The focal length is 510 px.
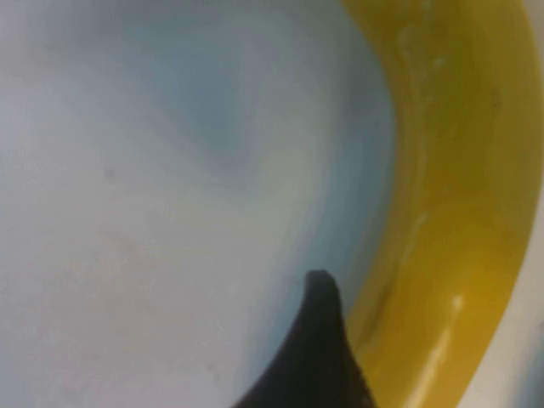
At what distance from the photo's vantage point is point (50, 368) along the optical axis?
189mm

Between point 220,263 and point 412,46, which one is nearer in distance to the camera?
point 412,46

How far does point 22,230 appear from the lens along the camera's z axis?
182mm

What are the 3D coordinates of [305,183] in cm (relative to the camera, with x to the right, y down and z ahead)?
(1.2, -1.1, 16.9)

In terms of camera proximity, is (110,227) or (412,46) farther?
(110,227)

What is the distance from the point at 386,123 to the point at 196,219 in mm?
70

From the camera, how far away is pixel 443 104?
14.7 centimetres

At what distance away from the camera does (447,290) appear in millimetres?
147

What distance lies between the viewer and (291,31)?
16.3 cm

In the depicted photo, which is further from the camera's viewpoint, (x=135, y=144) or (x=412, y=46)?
(x=135, y=144)

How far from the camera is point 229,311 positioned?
179 millimetres

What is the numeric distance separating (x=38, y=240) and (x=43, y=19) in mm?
74

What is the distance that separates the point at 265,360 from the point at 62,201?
89 mm

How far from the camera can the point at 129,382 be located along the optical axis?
18.7 centimetres

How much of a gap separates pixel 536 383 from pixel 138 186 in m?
0.15

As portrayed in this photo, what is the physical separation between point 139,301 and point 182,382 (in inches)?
1.29

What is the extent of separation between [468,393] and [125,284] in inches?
4.85

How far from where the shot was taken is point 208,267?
0.582ft

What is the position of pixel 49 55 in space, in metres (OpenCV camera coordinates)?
(-0.072, -0.052, 0.169)

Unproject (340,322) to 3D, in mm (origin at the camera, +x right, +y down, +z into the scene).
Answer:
(12, 19, 92)

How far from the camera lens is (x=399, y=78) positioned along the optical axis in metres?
0.15
